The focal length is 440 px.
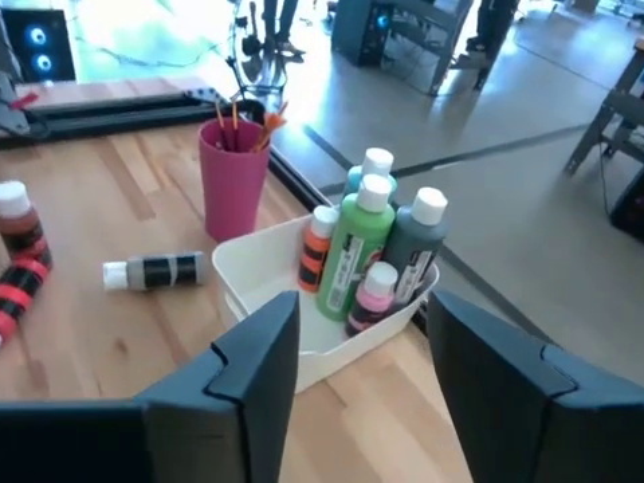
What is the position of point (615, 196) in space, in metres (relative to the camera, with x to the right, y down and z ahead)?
(1.776, -0.273, 2.581)

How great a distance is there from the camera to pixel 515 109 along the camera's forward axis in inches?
132.95

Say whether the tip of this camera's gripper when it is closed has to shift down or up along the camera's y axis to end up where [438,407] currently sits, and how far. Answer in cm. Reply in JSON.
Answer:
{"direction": "down", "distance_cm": 14.0}

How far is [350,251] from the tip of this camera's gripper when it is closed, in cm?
28.8

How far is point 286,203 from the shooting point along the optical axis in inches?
23.98

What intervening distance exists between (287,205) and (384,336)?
244 millimetres

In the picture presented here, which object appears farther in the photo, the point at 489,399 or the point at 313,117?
the point at 313,117

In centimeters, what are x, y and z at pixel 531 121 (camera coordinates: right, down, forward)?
(159.9, -91.4, 326.2)

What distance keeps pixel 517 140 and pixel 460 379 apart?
10.633ft

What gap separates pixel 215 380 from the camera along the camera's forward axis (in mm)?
63

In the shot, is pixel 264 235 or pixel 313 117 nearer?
pixel 264 235

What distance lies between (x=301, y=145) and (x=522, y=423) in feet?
7.998

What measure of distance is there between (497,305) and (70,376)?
1.666 m

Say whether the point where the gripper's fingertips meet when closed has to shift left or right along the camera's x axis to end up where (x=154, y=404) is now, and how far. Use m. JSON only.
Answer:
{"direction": "left", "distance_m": 0.027}

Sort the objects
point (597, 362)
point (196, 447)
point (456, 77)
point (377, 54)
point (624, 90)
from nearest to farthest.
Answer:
1. point (196, 447)
2. point (597, 362)
3. point (624, 90)
4. point (377, 54)
5. point (456, 77)

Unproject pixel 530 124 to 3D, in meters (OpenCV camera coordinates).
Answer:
(1.564, -0.880, 3.214)

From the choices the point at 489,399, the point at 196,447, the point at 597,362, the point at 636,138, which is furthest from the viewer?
the point at 636,138

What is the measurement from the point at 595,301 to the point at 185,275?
1954 mm

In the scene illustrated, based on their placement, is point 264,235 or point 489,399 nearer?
point 489,399

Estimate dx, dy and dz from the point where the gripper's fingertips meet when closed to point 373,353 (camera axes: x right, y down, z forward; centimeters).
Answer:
(4.0, 9.7, 33.8)

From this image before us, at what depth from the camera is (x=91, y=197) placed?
21.44 inches

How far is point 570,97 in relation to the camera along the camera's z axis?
148.04 inches

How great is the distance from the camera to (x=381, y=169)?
16.02 inches

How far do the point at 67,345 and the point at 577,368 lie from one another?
0.428 m

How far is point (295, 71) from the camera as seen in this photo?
3.197m

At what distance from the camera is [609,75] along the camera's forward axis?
4206 millimetres

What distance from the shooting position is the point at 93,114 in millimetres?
667
